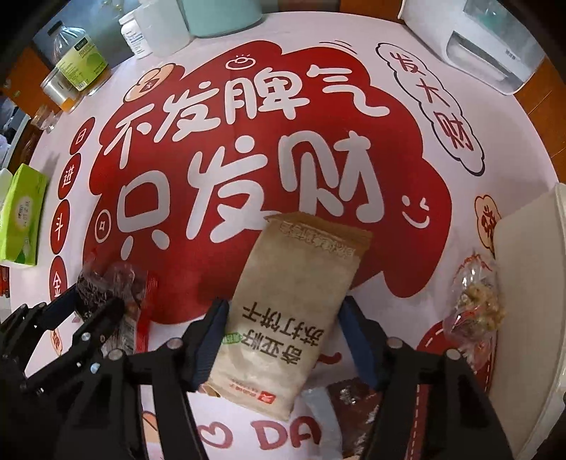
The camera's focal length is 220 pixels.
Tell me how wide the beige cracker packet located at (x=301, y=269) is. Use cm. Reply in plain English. I'd put it at 5.7 centimetres.
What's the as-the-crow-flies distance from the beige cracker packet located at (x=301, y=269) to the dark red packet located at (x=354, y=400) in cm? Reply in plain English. Around 8.7 centimetres, point to point.
